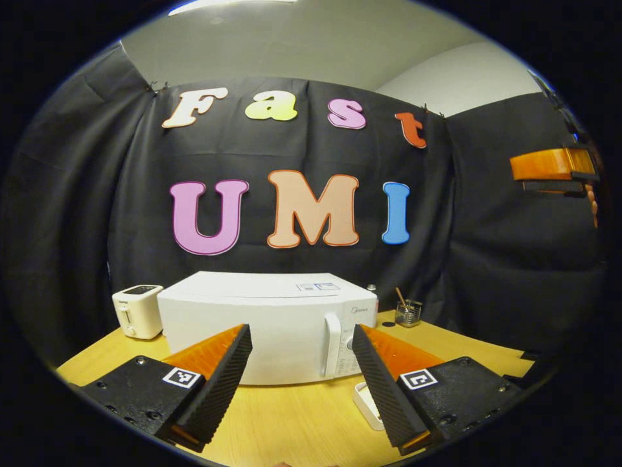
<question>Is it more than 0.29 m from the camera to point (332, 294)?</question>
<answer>Yes</answer>
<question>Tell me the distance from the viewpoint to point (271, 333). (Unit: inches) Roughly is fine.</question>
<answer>Around 12 in</answer>
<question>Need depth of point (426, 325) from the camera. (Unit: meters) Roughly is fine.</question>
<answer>Around 0.61 m</answer>
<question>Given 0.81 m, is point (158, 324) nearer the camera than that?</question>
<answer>Yes</answer>
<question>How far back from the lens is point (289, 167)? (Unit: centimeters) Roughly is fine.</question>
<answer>Around 71 cm</answer>
